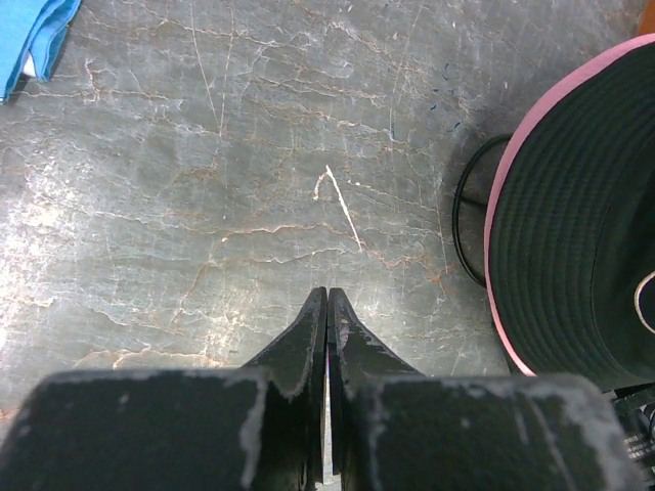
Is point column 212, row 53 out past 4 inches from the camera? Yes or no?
yes
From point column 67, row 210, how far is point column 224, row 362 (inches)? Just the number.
5.2
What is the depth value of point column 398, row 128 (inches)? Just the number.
11.9
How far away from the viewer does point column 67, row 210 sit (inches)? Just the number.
8.5
